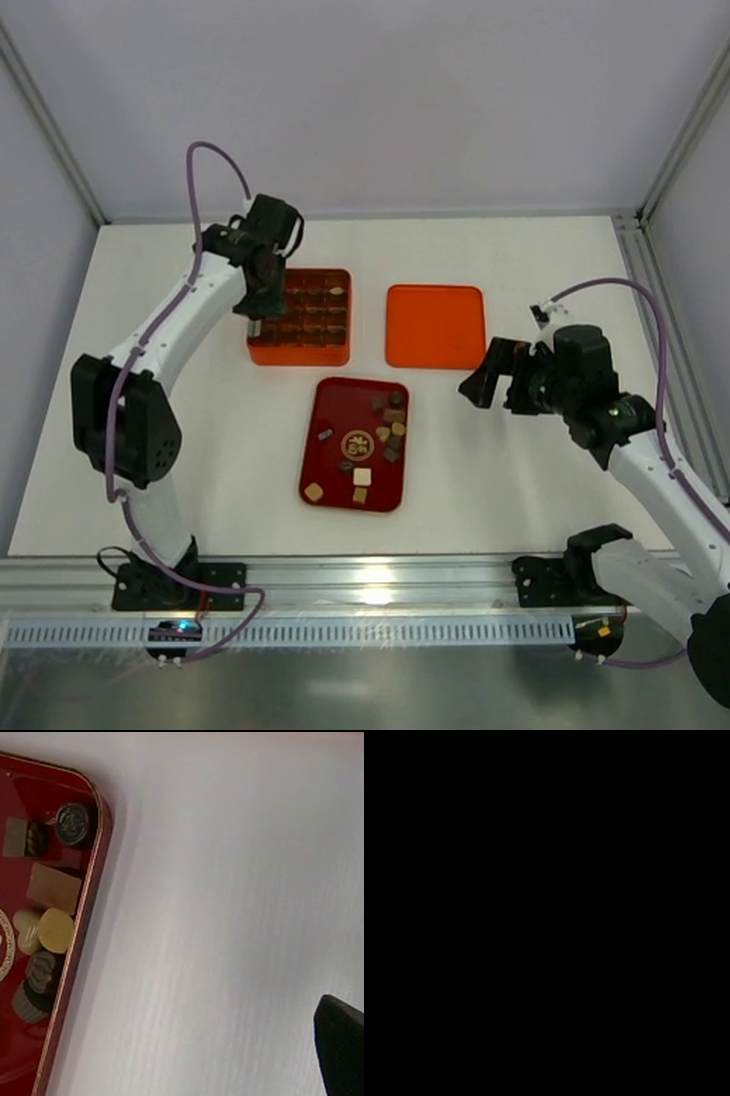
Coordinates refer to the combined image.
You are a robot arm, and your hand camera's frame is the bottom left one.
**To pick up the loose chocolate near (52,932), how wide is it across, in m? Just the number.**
0.02

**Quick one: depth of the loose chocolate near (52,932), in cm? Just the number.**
31

